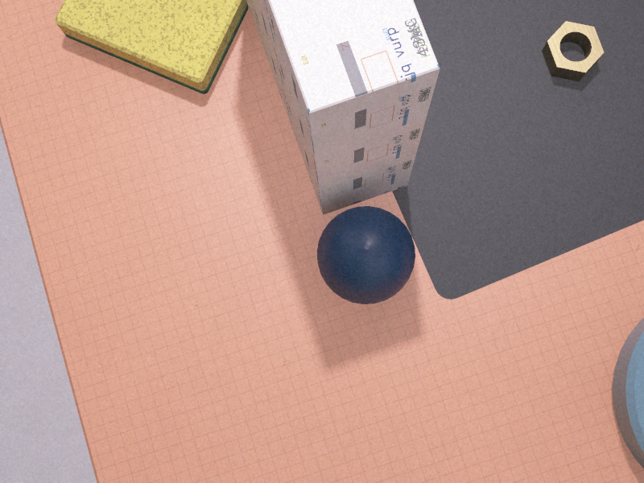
For the log: distance between the ball at (x=365, y=254) and the nut at (x=580, y=38)?
Answer: 21.3 cm
please estimate depth for the ball at (x=365, y=254)
Answer: 51.6 cm
Depth estimate for the point at (x=637, y=372), please.
Answer: 52.5 cm
camera to the nut at (x=580, y=38) distance pls
Answer: 58.7 cm
As seen in the photo, which lies farther from the camera: the point at (x=363, y=271) or the point at (x=407, y=122)?
Answer: The point at (x=363, y=271)
Range to the point at (x=319, y=98)?
Answer: 37.4 cm
What is the depth value of the point at (x=361, y=52)?
Answer: 37.7 cm
